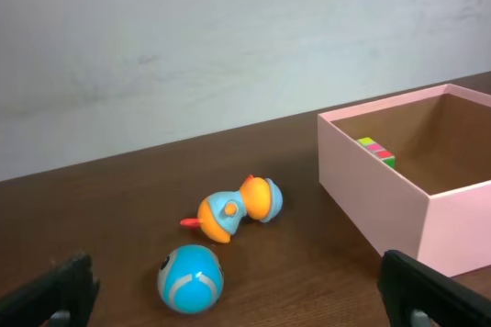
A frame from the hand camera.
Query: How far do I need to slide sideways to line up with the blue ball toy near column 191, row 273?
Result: 40 mm to the left.
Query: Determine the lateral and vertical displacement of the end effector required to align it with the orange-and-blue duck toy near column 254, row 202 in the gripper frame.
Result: 17 mm to the right; 122 mm down.
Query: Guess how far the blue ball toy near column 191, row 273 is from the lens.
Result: 250 mm.
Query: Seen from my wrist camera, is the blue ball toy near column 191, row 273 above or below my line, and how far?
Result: 121 mm down.
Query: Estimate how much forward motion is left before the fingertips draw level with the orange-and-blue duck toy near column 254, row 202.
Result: 220 mm.
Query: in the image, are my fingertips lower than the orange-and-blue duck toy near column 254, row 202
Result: Yes.
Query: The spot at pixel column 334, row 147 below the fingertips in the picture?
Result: No.
